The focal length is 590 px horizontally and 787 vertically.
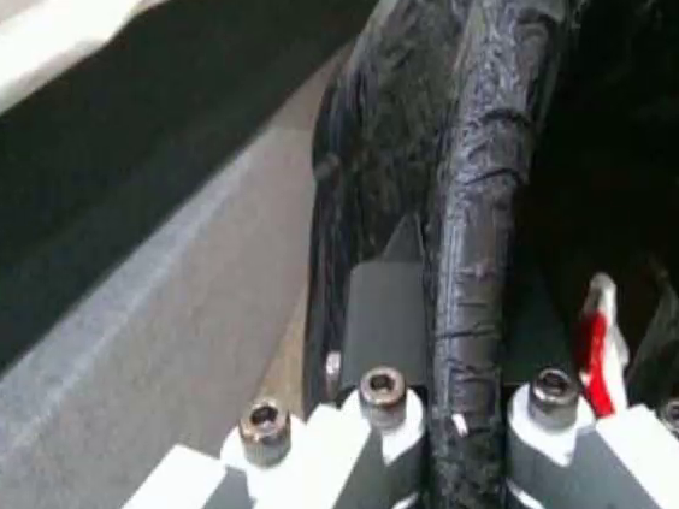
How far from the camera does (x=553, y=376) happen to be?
93mm

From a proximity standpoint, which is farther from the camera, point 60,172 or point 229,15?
point 229,15

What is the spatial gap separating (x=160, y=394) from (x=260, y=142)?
0.19 metres

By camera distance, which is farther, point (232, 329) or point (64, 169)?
point (232, 329)

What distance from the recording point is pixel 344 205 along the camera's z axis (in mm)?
164

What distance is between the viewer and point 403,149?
0.459 feet

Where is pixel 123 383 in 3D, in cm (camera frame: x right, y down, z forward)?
(-14.1, 6.3, 39.9)

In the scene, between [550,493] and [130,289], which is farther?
[130,289]

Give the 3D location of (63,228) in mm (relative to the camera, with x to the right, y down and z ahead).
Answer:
(-165, -12, 366)

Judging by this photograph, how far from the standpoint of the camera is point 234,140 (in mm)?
496

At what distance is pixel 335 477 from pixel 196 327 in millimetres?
406

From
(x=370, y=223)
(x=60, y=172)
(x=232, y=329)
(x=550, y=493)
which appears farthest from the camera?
(x=232, y=329)

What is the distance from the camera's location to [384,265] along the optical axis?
120 millimetres

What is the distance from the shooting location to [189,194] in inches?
17.98

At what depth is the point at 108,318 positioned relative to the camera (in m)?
0.39

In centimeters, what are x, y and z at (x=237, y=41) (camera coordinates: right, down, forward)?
(-7.9, -12.6, 46.8)

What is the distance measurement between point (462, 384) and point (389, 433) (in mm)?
13

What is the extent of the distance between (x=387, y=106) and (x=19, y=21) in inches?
8.19

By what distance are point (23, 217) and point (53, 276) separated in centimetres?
3.6

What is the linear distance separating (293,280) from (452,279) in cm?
54.3

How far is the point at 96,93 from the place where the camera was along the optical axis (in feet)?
1.20

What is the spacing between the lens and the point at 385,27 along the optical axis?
14.8cm

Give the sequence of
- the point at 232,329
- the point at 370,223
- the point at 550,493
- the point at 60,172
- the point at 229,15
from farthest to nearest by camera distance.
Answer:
1. the point at 232,329
2. the point at 229,15
3. the point at 60,172
4. the point at 370,223
5. the point at 550,493
